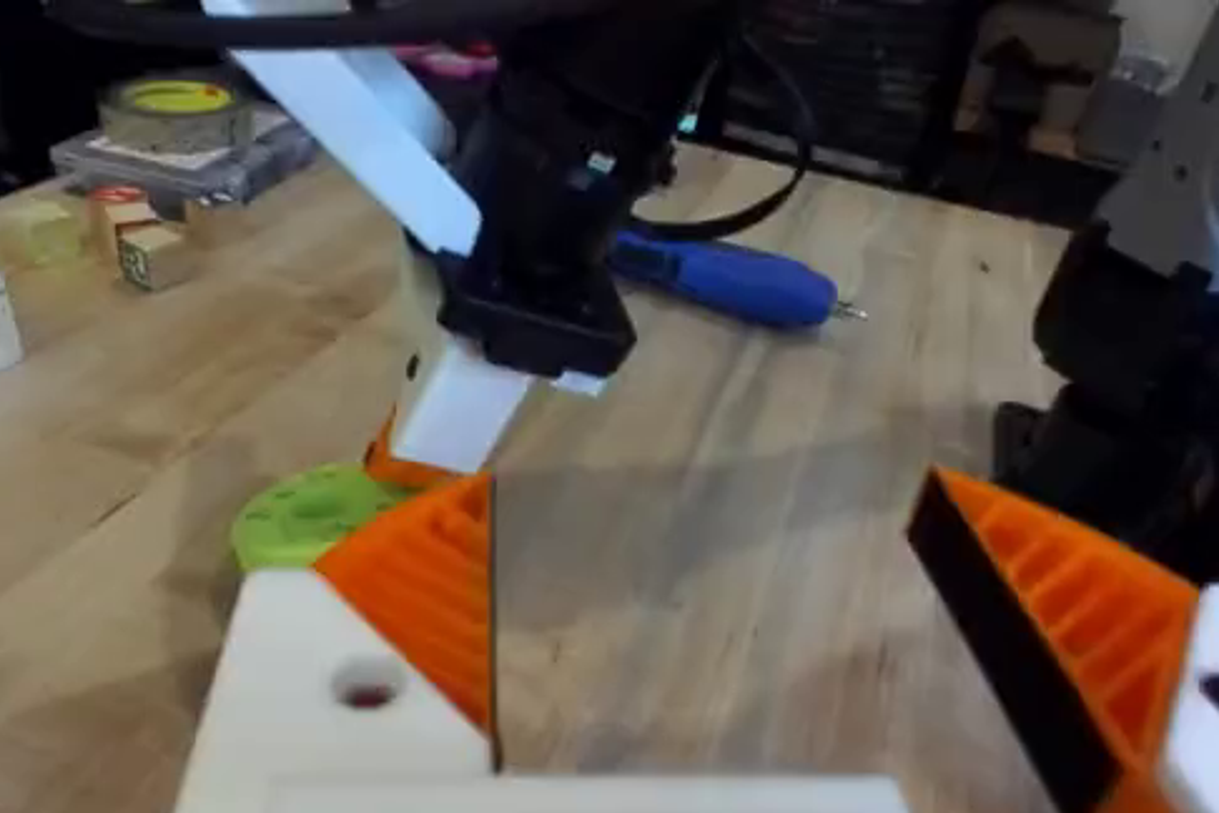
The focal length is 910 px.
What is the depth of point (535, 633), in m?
0.382
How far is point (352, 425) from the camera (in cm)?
48.8
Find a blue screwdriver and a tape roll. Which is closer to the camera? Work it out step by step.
Blue screwdriver: pixel (751, 284), depth ≈ 60.6 cm
Tape roll: pixel (171, 114), depth ≈ 67.6 cm
Compare the depths: 60.6 < 67.6
Closer: blue screwdriver
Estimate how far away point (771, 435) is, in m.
0.519
